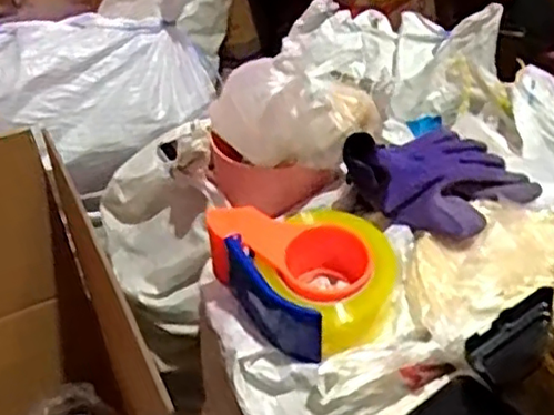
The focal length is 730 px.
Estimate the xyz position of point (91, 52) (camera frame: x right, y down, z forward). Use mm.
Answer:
(-248, -208, 991)

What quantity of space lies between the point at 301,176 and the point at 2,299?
47.6 centimetres

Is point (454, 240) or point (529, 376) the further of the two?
point (454, 240)

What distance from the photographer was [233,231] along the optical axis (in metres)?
0.649

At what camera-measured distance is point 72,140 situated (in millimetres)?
1029

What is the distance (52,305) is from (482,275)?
0.662m

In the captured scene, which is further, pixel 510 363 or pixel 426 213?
pixel 426 213

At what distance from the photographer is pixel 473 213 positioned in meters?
0.697

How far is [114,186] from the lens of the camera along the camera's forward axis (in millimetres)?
926

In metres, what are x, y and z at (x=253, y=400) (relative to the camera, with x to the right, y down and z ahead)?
(-0.019, 0.165, 0.641)

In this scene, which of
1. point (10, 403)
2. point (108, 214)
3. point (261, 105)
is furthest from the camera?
point (10, 403)

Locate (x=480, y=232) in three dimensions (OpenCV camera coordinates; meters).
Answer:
(0.190, 0.024, 0.674)

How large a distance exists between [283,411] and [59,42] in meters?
0.600

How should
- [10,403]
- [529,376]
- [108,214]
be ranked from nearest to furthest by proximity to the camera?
[529,376], [108,214], [10,403]

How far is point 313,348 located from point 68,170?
542 millimetres

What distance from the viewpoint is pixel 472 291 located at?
0.641 m

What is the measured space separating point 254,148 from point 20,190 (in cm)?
36.6

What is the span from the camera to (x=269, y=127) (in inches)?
28.46

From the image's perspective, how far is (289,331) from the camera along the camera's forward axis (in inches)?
25.64

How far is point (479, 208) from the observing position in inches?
27.49

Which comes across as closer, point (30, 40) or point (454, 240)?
point (454, 240)

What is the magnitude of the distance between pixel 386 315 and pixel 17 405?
2.147 ft

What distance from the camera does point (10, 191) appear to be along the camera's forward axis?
0.961 metres
